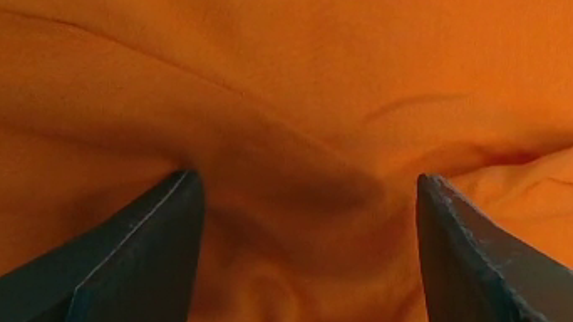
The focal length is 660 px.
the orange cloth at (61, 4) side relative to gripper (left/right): left
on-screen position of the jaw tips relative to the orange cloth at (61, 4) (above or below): below
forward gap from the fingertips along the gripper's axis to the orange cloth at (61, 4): 0.015 meters
